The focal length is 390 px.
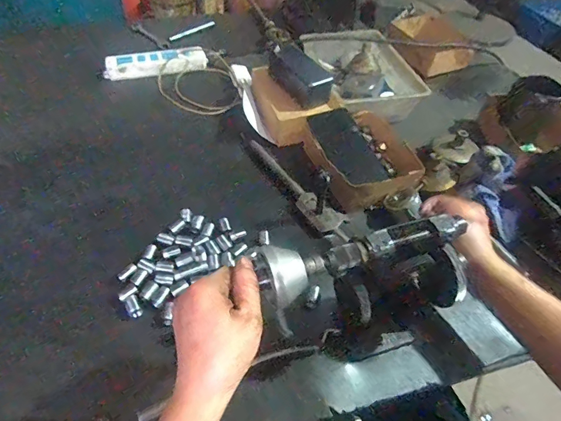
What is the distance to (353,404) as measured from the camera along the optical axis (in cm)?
44.7

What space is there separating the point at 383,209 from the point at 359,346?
20.8 centimetres

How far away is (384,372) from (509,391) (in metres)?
0.750

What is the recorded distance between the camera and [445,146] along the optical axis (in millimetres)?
678

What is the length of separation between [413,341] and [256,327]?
10.44 inches

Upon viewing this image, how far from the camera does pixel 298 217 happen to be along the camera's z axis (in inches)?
22.96

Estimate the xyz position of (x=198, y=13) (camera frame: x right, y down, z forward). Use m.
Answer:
(-0.420, -1.008, 1.972)

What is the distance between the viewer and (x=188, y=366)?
0.917ft

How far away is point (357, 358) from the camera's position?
46.5cm

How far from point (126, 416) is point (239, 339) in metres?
0.198

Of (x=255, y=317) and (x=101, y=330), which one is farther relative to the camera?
(x=101, y=330)

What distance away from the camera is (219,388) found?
26.6 centimetres

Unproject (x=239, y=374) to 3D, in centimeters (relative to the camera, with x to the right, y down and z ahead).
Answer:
(-2.9, 11.4, 27.1)

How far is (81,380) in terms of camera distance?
402 mm

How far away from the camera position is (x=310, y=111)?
67.0 cm

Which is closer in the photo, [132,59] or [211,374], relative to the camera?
[211,374]

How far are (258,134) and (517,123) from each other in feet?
1.473

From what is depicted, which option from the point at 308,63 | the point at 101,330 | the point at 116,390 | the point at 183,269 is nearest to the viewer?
the point at 116,390

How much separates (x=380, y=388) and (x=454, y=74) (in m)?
0.695

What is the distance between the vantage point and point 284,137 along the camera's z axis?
67.5 centimetres

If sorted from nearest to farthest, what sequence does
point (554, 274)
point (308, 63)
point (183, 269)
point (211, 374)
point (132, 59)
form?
1. point (211, 374)
2. point (183, 269)
3. point (554, 274)
4. point (308, 63)
5. point (132, 59)

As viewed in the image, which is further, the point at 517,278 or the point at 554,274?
the point at 554,274

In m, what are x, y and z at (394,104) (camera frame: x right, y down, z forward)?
(0.202, -0.189, 0.720)
